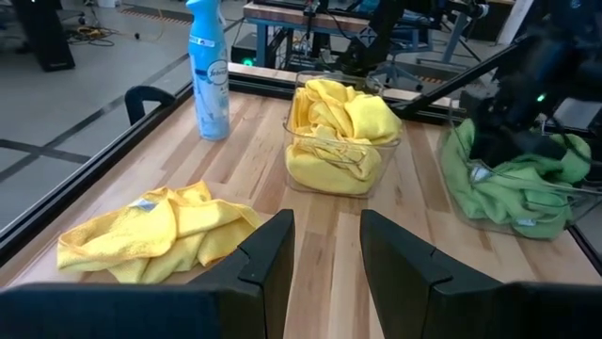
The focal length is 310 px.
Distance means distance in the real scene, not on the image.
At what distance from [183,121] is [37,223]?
0.306 meters

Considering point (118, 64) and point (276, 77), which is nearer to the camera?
point (276, 77)

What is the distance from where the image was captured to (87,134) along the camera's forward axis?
2.094 m

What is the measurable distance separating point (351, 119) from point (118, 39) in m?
4.307

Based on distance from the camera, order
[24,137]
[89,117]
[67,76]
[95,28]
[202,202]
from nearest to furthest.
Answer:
[202,202] < [24,137] < [89,117] < [67,76] < [95,28]

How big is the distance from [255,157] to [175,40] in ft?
13.424

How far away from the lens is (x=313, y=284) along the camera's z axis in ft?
1.166

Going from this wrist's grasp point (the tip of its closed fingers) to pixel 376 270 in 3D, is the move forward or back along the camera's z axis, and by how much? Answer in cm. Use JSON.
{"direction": "back", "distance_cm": 2.1}

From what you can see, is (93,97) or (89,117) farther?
(93,97)

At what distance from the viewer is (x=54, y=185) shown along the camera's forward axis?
1.674 metres

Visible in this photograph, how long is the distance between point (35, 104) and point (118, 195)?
105.85 inches

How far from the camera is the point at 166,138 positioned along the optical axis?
55.7 centimetres

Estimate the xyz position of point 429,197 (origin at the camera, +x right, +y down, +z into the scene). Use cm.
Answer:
(20.9, 4.2, 50.4)

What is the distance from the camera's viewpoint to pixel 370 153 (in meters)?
0.435

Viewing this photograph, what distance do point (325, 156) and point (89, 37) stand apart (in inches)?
173.84

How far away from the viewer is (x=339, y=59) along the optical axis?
68.7 cm

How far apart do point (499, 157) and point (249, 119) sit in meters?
0.458

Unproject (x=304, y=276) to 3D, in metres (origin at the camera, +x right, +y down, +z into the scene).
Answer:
(0.001, 0.124, 0.363)

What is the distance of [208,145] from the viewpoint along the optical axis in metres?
0.555

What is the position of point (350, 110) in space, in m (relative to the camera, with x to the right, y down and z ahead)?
(0.074, -0.096, 0.478)

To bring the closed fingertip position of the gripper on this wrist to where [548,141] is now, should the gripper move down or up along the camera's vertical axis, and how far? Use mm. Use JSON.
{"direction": "up", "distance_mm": 57}

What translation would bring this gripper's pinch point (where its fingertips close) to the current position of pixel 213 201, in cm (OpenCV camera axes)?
(-12.1, 1.8, 26.5)

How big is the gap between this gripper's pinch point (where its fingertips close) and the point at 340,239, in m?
0.315

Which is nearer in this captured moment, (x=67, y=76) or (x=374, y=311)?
(x=374, y=311)

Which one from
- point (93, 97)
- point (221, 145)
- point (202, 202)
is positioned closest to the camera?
point (202, 202)

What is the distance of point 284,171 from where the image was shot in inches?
20.42

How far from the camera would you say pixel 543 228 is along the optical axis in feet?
1.457
